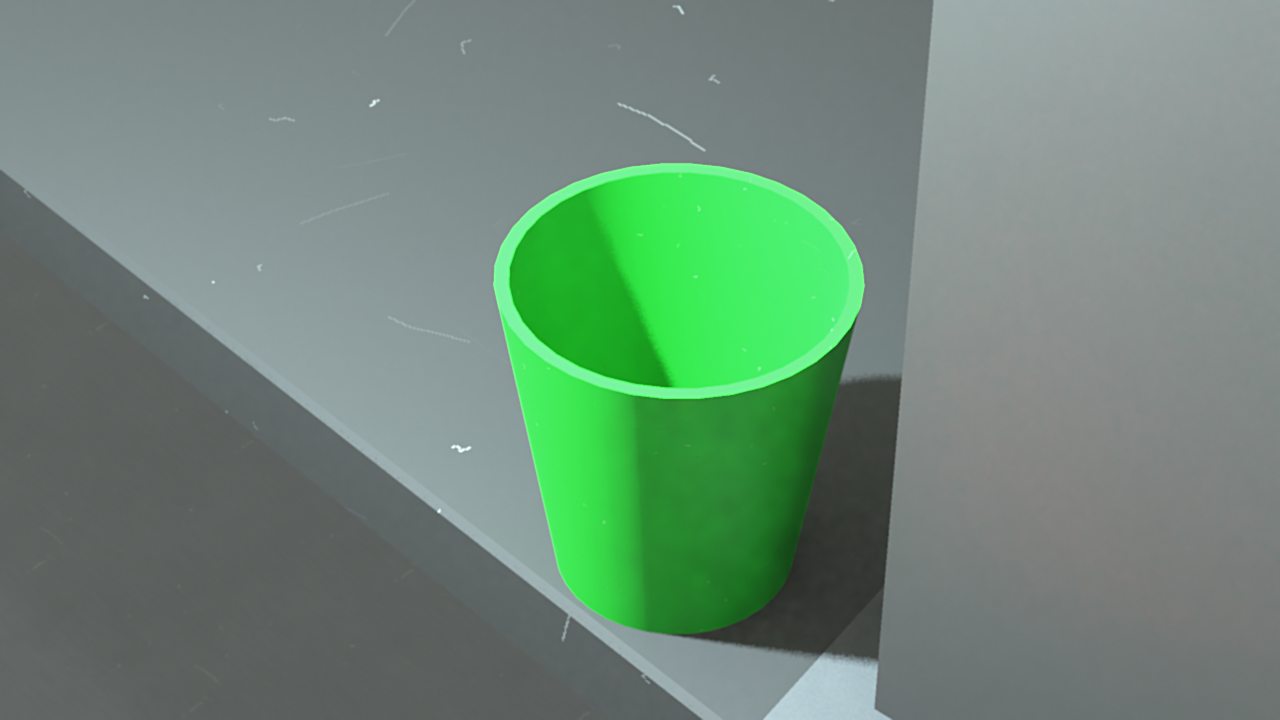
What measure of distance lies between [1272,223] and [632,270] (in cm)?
20.7

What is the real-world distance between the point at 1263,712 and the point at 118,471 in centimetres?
157.8

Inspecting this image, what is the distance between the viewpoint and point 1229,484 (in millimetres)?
538

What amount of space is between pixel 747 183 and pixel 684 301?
36 millimetres

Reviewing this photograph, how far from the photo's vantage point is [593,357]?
2.232ft

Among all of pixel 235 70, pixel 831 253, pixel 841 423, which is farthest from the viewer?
pixel 235 70

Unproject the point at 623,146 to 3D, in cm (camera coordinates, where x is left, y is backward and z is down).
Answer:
(0.5, -80.8, -5.9)

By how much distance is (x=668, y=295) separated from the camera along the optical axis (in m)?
0.68

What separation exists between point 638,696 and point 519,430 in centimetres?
8.5

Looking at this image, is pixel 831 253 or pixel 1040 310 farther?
pixel 831 253

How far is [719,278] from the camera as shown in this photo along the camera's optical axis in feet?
2.21

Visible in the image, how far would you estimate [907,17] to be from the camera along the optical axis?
857mm

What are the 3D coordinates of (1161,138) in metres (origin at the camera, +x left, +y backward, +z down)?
(-0.091, -0.506, -0.039)

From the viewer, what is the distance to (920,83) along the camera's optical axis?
2.728 ft

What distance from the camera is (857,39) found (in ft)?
2.78

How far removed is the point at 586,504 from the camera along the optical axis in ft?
2.10

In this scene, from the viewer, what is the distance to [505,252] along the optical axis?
0.64 meters

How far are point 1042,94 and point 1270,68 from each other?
50 millimetres

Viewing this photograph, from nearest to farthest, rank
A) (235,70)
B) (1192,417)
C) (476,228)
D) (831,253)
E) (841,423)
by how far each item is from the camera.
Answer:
(1192,417) < (831,253) < (841,423) < (476,228) < (235,70)

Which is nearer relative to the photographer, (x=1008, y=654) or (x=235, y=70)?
(x=1008, y=654)

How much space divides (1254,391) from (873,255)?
0.26 metres

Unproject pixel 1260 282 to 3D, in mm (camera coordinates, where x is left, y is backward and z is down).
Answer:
(-108, -507, -14)
